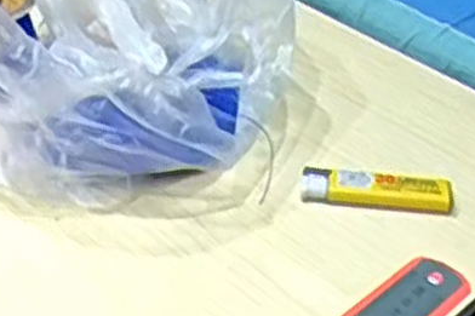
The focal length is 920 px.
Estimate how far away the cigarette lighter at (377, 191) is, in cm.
50.2
